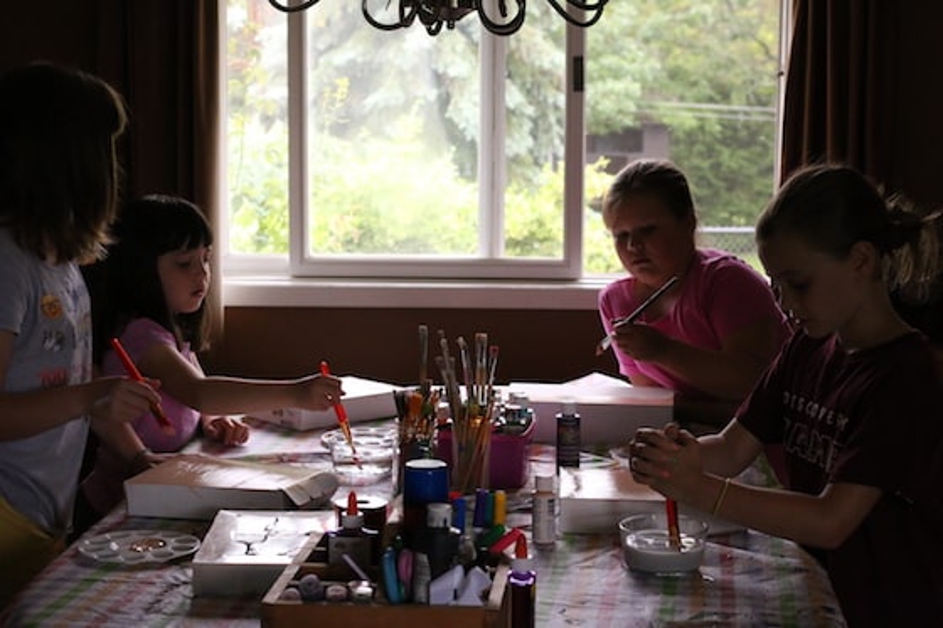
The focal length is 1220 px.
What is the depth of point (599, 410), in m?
2.36
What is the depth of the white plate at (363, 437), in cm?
229.1
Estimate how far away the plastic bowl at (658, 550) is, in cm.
162.0
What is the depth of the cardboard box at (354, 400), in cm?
256.1
